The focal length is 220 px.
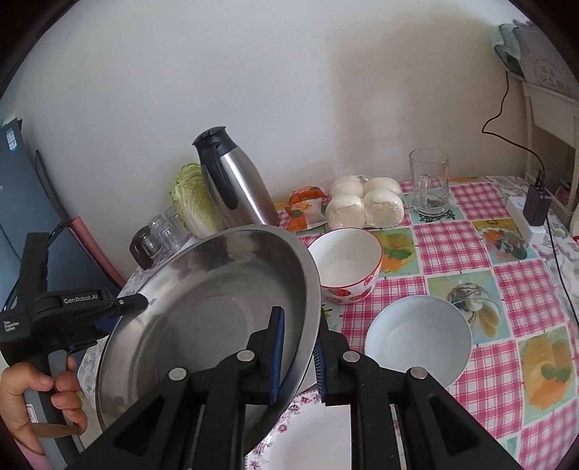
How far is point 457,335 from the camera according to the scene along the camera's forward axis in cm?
17.4

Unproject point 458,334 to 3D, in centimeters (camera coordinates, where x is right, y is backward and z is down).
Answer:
(17.2, -17.4, 8.3)

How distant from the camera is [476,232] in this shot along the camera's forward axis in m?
0.298

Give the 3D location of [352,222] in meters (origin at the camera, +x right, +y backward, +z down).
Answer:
(0.109, -0.398, -0.059)

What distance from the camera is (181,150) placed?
591 mm

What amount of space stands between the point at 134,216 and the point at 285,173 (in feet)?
2.564

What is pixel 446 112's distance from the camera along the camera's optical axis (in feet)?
1.193

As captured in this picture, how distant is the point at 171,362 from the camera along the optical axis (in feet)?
0.532

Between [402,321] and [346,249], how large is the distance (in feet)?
0.521

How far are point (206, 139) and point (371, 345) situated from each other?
448mm

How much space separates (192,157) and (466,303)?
30.27 inches

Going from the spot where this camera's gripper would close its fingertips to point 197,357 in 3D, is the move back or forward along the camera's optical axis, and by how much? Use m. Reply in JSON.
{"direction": "forward", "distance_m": 0.027}

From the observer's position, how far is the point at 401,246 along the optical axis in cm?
34.6

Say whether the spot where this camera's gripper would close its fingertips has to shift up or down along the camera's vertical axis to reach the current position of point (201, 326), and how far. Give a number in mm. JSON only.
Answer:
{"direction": "down", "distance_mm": 27}

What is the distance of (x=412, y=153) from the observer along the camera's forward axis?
1.149 feet

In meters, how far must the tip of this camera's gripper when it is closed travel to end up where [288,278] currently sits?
0.036

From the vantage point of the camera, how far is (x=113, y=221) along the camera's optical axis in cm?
91.8

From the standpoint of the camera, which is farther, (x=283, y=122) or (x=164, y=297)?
(x=283, y=122)

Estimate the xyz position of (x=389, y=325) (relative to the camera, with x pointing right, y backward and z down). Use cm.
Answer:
(10.8, -22.4, 7.9)

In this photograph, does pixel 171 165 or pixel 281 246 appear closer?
pixel 281 246

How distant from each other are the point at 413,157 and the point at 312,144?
0.877 feet

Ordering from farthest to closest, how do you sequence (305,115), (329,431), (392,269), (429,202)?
(305,115)
(429,202)
(392,269)
(329,431)

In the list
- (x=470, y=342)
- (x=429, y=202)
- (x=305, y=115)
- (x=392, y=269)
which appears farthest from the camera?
(x=305, y=115)

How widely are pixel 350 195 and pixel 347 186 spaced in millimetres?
41

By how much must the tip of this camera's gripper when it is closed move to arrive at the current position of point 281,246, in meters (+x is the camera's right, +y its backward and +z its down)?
(-0.010, -0.033, -0.042)

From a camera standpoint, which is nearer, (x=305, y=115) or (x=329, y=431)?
(x=329, y=431)

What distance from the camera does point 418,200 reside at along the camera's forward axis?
383mm
